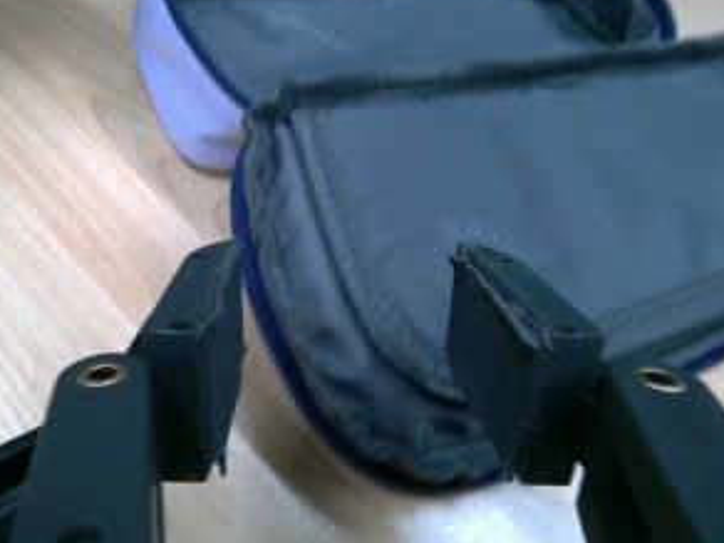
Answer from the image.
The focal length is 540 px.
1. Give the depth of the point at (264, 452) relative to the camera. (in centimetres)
12.2 centimetres
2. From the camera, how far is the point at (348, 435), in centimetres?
12.3 centimetres
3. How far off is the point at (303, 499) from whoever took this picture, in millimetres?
117 millimetres
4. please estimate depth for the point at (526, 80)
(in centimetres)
19.0 centimetres
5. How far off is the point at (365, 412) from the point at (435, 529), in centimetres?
2.9 centimetres
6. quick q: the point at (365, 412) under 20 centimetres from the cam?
Yes
